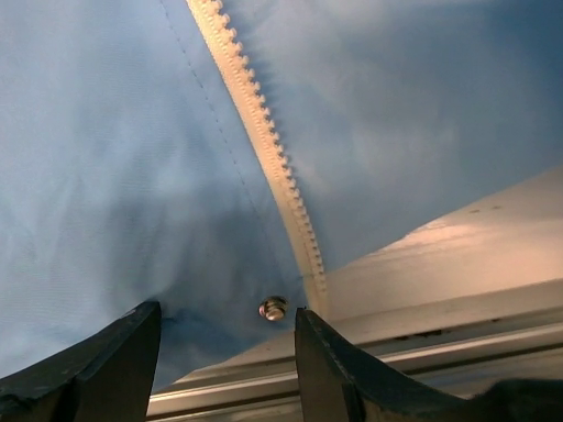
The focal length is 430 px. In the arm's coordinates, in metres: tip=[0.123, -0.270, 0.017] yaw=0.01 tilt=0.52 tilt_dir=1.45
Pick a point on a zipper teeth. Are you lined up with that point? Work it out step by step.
Zipper teeth: at (225, 50)
Going straight down, the gripper lands at: (224, 312)
Error right in the image ≈ 0.001 m
Error up in the image ≈ 0.083 m
Image right, in the arm's axes = (cos(yaw), sin(yaw)) = (cos(0.01), sin(0.01)) = (1.000, 0.010)
Image up, in the arm's axes = (-sin(yaw), cos(yaw)) = (-0.010, 1.000)
Move = error right × image right + error up × image up = 0.001 × (1.000, 0.010) + 0.083 × (-0.010, 1.000) = (0.000, 0.083) m
Goal = tip + move = (0.123, -0.270) + (0.000, 0.083) = (0.123, -0.187) m
Length of the move = √(0.000² + 0.083²) = 0.083 m
Lined up (within 0.02 m)? 0.083 ≥ 0.02, so no
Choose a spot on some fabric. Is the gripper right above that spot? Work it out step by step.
Fabric: at (77, 178)
Going straight down, the gripper lands at: (224, 312)
Error right in the image ≈ -0.044 m
Error up in the image ≈ 0.047 m
Image right, in the arm's axes = (cos(yaw), sin(yaw)) = (cos(0.01), sin(0.01)) = (1.000, 0.010)
Image up, in the arm's axes = (-sin(yaw), cos(yaw)) = (-0.010, 1.000)
Move = error right × image right + error up × image up = -0.044 × (1.000, 0.010) + 0.047 × (-0.010, 1.000) = (-0.044, 0.047) m
Goal = tip + move = (0.123, -0.270) + (-0.044, 0.047) = (0.079, -0.223) m
Length of the move = √((-0.044)² + 0.047²) = 0.064 m
Lined up (within 0.02 m)? 0.064 ≥ 0.02, so no
